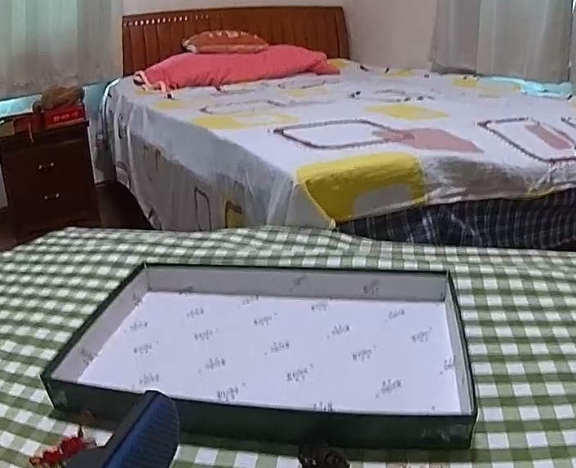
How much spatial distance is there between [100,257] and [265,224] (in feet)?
0.865

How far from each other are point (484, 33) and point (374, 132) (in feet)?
4.247

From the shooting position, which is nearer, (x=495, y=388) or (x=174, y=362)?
(x=495, y=388)

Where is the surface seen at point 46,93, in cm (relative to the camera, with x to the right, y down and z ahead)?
(-114.2, -64.6, 206.3)

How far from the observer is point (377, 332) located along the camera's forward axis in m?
0.440

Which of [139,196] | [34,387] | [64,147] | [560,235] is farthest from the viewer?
[64,147]

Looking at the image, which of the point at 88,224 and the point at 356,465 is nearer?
the point at 356,465

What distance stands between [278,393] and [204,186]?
2.329ft

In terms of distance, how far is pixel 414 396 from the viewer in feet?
1.163

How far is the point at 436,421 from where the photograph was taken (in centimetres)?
29.0

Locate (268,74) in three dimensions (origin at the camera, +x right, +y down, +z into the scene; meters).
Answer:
(-0.105, -0.736, 2.242)

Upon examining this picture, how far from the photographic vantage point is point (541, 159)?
37.73 inches

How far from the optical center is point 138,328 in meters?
0.473

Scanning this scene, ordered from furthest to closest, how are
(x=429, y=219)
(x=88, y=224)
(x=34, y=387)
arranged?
(x=88, y=224), (x=429, y=219), (x=34, y=387)

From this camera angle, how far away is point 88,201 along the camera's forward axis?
7.371 ft

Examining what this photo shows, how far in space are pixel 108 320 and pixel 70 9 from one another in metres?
2.286

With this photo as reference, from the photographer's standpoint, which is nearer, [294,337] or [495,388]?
[495,388]

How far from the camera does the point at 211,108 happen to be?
1381 mm

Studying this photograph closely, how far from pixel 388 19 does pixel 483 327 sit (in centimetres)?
252.0

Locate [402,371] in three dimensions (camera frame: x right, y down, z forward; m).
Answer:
(0.091, 0.111, 0.385)

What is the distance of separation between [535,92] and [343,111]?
99.6 centimetres

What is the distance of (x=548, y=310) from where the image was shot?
17.75 inches

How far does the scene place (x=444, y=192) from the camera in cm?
80.2
